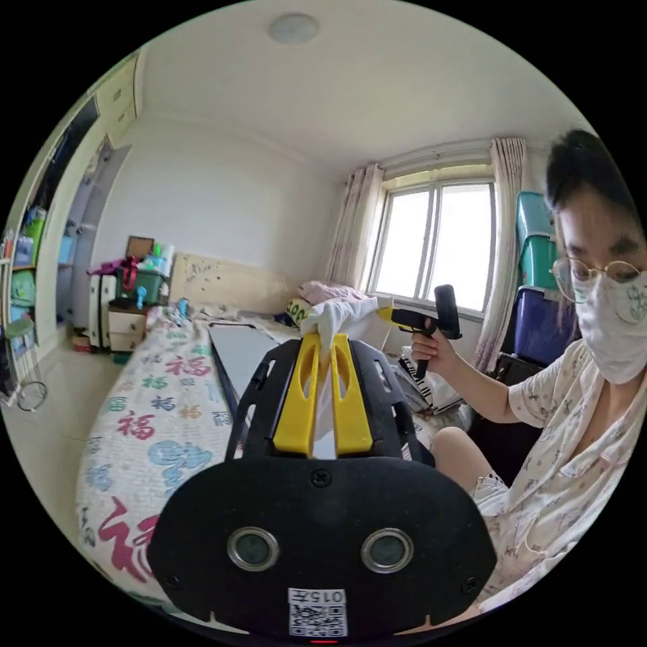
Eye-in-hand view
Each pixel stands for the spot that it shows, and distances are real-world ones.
how far is it the spot at 369,259 to the spot at 365,176
=> 1.49 m
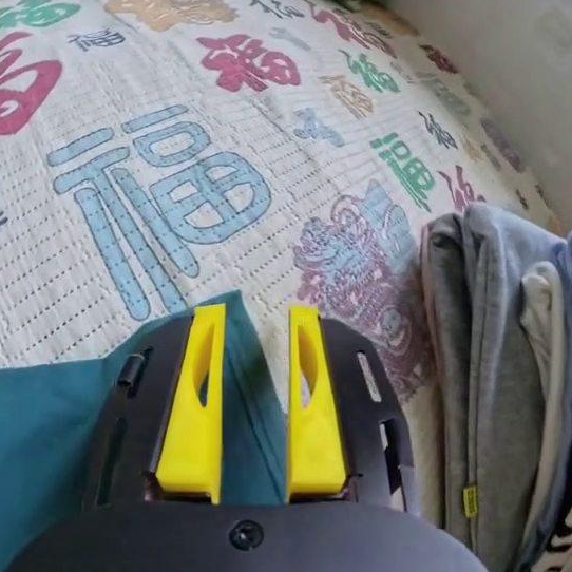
how far is it the spot at 442,228 to the spot at 186,274
=> 0.24 m
